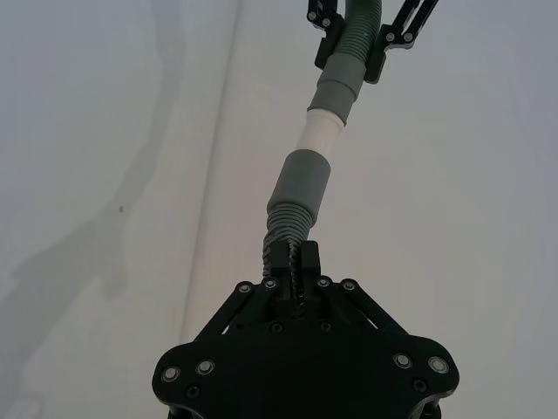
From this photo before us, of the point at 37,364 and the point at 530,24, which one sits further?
the point at 530,24

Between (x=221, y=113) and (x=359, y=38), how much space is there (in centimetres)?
33.2

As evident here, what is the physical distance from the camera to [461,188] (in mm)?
476

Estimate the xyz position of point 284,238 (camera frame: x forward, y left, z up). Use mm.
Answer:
(168, -4, -14)

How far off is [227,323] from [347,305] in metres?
0.05

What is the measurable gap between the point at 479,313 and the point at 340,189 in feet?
0.78

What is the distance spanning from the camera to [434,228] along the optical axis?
1.525 feet

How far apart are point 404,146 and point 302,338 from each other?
0.45 m

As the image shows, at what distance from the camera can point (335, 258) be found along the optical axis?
457mm

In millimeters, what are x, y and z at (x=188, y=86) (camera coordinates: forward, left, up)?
(382, 98, 137)

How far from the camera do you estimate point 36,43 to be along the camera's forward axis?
20.7cm

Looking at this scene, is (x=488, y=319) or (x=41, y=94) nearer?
(x=41, y=94)

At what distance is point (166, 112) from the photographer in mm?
336

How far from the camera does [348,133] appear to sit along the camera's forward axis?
522 mm

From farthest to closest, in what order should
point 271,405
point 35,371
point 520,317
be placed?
point 520,317 > point 35,371 > point 271,405

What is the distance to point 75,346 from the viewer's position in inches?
8.35

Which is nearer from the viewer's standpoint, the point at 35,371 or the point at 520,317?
the point at 35,371

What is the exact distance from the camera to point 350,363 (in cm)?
10.2

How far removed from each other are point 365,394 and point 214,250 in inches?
15.26

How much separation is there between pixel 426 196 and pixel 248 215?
25.4 cm

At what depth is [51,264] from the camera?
0.20 metres

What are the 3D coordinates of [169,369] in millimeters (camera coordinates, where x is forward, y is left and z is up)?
(105, 33, -49)

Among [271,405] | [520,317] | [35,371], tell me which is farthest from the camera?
[520,317]
